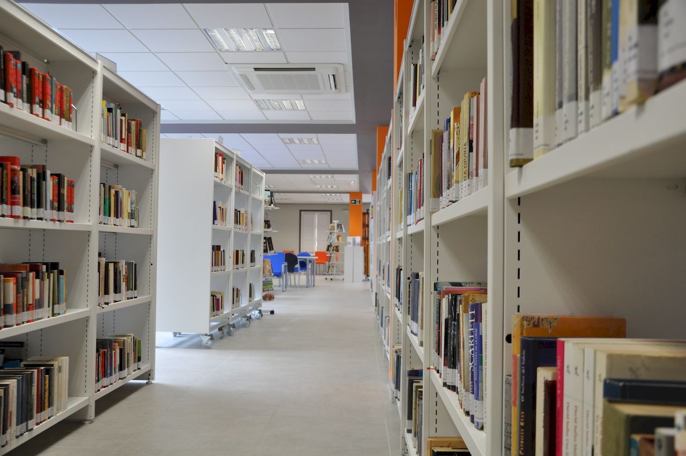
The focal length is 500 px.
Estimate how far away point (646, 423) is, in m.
0.499
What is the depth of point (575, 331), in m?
0.801
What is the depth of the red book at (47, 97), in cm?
248.6
